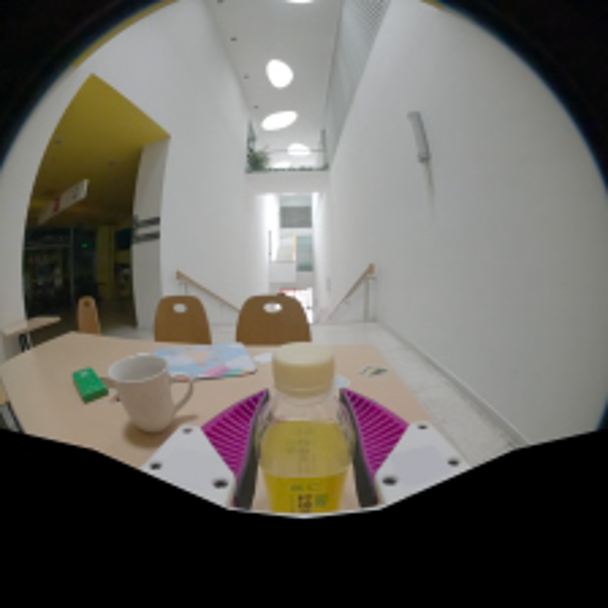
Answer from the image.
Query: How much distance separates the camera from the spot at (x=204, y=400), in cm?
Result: 34.8
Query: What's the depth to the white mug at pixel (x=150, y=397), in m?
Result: 0.230
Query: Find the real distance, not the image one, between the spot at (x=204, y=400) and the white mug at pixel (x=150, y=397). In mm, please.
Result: 129
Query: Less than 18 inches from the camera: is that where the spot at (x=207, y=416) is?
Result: yes
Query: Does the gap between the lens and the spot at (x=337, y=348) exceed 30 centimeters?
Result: yes
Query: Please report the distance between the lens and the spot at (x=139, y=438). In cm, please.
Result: 21.8
